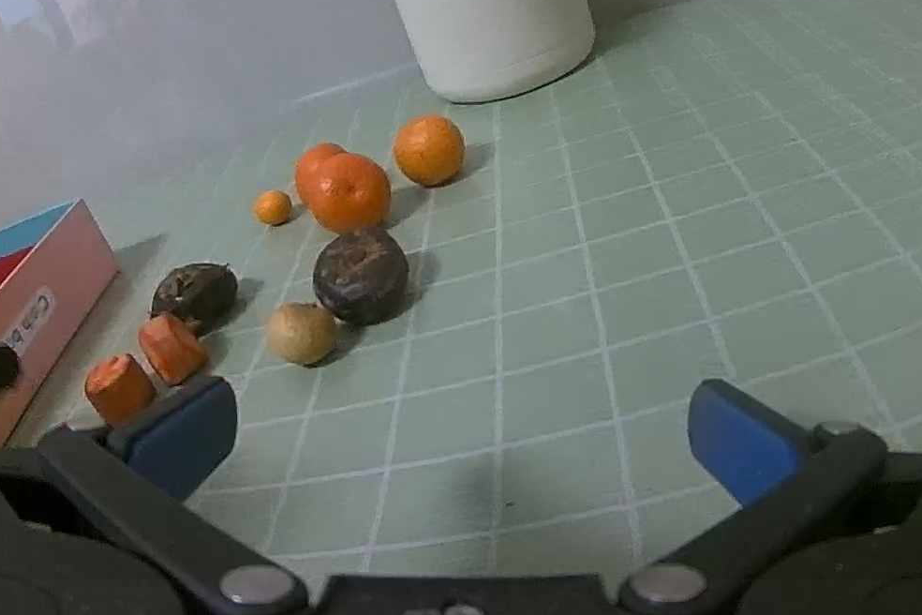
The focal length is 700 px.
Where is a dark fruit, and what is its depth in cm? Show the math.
Position in the image: (359, 277)
Edges: (350, 231), (372, 324)
Span in the image = √((372 − 350)² + (324 − 231)²) = 96 px
Physical span ≈ 4.1 cm
Distance from the camera = focal length × physical span ÷ span in the image = 700 × 4.1 ÷ 96 = 29.9 cm
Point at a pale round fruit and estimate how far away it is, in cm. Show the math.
Position in the image: (302, 333)
Edges: (266, 327), (335, 339)
Span in the image = √((335 − 266)² + (339 − 327)²) = 70 px
Physical span ≈ 2.8 cm
Distance from the camera = focal length × physical span ÷ span in the image = 700 × 2.8 ÷ 70 = 28.0 cm
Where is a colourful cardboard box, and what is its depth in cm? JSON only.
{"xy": [21, 286], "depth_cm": 33.7}
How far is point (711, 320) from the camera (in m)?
0.217
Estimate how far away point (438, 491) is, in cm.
19.3
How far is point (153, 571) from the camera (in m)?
0.055
